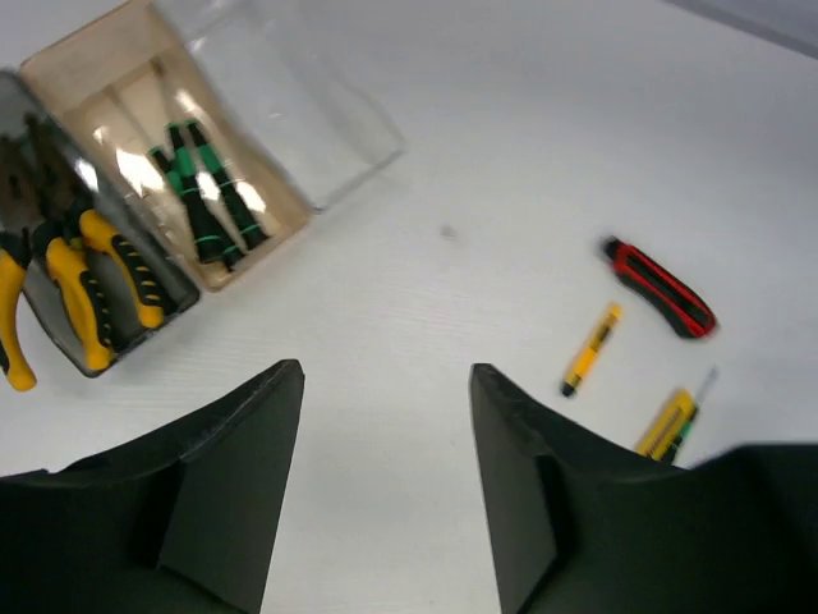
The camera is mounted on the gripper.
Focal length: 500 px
Going 0.069 m along the direction the fingers point: short of the dark grey bin at [38, 192] still? Answer: yep
Tell me which way, left or right, the TCP should go for the dark grey bin at [38, 192]. Answer: left
In gripper-forward terms, how far away is the amber bin at [96, 90] from the tips (m)? Answer: 0.239
